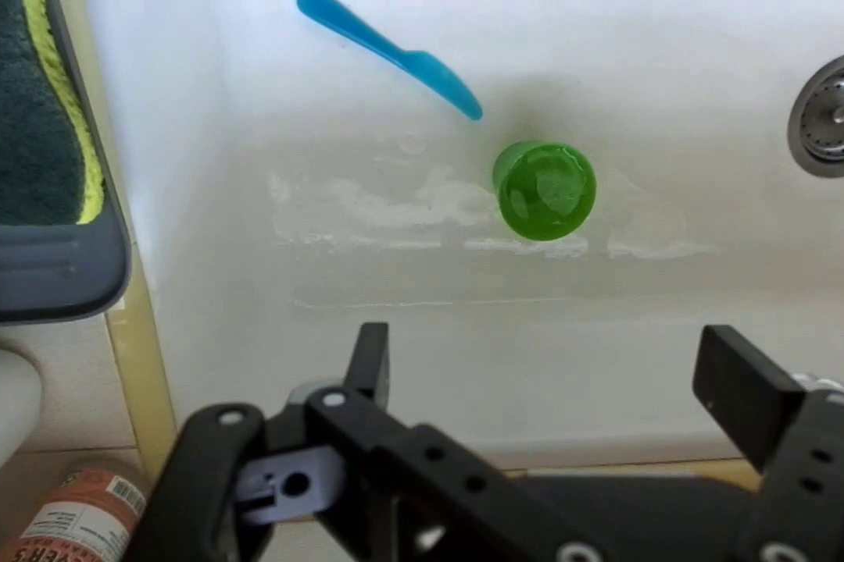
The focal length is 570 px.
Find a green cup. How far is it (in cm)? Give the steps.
Location: (543, 174)
Opposite edges: (495, 191), (595, 191)
Size in the image = 595 - 495 = 100 px
Physical size: about 7.6 cm
Distance = focal length * physical size / size in the image = 570 * 7.6 / 100 = 43.3 cm
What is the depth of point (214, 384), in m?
0.427
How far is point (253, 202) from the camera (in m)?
0.485
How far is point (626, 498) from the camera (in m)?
0.090
